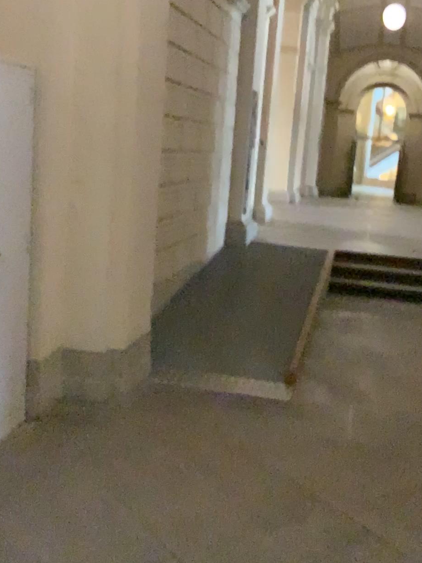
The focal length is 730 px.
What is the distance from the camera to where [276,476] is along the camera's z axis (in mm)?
3604

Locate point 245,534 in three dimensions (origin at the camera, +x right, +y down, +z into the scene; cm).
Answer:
(15, 104, 307)

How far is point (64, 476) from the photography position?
3468 millimetres

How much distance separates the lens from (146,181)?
4.48 meters

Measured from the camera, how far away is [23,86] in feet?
11.6

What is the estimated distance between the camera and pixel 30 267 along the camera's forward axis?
3898mm

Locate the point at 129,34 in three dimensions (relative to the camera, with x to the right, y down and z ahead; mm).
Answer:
(-459, -1391, 4100)

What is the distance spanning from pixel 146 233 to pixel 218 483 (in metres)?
1.70

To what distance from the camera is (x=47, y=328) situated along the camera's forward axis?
13.6 ft

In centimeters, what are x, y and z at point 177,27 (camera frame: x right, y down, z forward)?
(-22, -165, 470)

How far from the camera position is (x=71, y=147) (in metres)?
3.96

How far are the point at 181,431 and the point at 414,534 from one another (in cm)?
141

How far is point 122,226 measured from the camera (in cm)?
428

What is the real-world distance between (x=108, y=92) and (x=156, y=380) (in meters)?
1.87

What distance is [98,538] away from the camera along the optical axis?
2.98 m
